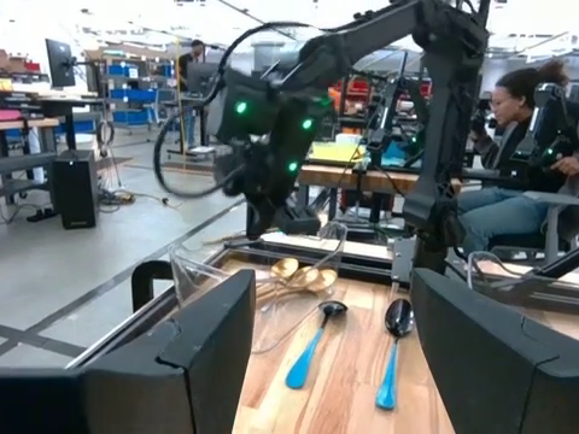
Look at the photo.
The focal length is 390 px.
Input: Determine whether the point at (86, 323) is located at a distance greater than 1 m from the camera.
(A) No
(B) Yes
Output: (B)
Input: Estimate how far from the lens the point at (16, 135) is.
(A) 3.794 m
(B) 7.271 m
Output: (A)
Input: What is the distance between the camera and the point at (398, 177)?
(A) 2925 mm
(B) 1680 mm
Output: (B)
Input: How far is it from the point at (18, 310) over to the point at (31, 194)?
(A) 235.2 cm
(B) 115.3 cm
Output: (A)
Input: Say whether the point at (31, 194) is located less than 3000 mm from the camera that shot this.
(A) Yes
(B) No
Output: (B)
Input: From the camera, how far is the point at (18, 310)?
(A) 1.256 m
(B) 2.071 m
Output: (B)
